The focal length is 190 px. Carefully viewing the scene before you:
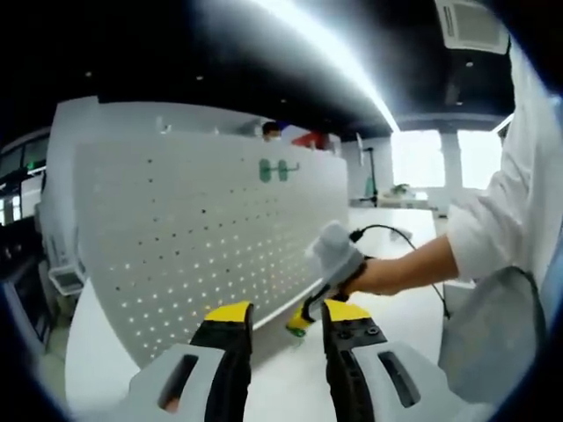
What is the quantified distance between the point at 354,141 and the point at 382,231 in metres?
4.247

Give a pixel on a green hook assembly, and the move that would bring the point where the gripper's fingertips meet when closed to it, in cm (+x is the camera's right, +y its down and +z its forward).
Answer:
[277,169], offset (-1.3, -14.5, 24.7)

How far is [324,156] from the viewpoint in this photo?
0.508 m

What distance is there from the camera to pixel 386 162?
175.31 inches

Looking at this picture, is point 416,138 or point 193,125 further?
point 416,138

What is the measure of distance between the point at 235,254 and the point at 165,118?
2.871 metres

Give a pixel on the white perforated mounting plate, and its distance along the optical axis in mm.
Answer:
(202,228), 259 mm

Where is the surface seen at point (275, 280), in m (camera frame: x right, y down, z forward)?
(-0.020, 0.138, 0.383)

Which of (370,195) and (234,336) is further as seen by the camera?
(370,195)

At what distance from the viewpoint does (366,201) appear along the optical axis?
215.3 centimetres

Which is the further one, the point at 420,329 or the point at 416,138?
the point at 416,138

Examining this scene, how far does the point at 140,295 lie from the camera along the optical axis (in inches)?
7.14

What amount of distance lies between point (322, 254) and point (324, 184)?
0.310 meters

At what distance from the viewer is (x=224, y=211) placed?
0.287 m

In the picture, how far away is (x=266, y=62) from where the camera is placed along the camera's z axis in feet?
6.480

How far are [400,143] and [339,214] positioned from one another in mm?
4972

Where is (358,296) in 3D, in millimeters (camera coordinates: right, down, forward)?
(189, 208, 425)

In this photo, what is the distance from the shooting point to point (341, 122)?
4198 millimetres

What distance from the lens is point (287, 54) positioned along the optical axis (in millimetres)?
1840
